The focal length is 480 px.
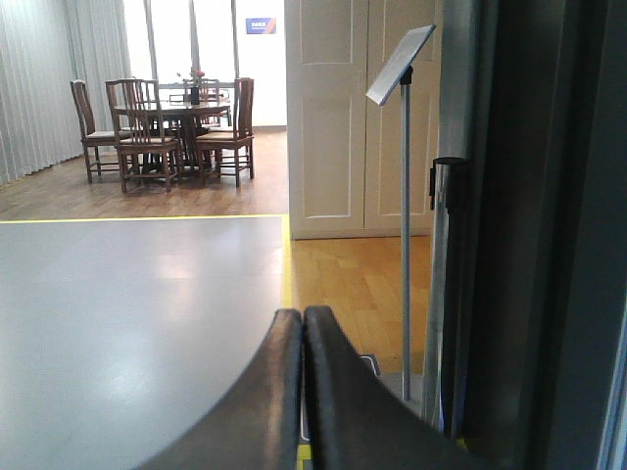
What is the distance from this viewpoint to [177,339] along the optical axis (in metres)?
1.988

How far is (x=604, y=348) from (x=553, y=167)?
13.9 centimetres

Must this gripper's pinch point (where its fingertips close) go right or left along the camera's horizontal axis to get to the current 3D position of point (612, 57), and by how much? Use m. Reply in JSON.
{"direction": "right", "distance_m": 0.205}

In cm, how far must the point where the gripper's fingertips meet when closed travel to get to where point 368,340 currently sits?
190.0

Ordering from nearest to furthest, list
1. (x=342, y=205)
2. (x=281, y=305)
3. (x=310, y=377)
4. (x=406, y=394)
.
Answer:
(x=310, y=377), (x=406, y=394), (x=281, y=305), (x=342, y=205)

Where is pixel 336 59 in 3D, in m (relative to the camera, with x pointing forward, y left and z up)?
(2.681, -0.193, 0.850)

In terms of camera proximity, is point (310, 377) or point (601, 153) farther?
point (601, 153)

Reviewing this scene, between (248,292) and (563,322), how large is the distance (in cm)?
204.5

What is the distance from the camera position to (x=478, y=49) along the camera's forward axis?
102.9 cm

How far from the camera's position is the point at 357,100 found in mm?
2747

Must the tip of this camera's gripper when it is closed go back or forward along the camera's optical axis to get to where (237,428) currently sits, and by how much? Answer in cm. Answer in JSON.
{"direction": "back", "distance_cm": 5.1}

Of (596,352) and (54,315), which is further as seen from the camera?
(54,315)

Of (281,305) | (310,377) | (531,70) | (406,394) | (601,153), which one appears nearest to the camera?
(310,377)

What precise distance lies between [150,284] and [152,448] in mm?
1151

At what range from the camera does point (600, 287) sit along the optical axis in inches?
14.11

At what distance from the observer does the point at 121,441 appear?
4.825 feet

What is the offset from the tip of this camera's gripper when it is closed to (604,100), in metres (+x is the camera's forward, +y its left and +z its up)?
(0.211, -0.204, 0.107)

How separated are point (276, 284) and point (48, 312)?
1.053 meters

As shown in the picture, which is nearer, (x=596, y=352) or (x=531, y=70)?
(x=596, y=352)

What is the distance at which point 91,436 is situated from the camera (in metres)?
1.502

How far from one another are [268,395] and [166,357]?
1939 millimetres

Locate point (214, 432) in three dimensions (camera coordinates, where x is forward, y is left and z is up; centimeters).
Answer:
(6.9, 1.2, -3.1)

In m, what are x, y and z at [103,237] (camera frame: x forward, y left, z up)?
(3.223, 1.296, -0.152)

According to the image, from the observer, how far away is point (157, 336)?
202.2 centimetres

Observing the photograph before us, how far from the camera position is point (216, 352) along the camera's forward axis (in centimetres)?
188.6

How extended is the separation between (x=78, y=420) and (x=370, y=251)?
1.699 m

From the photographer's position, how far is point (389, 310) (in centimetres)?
214.1
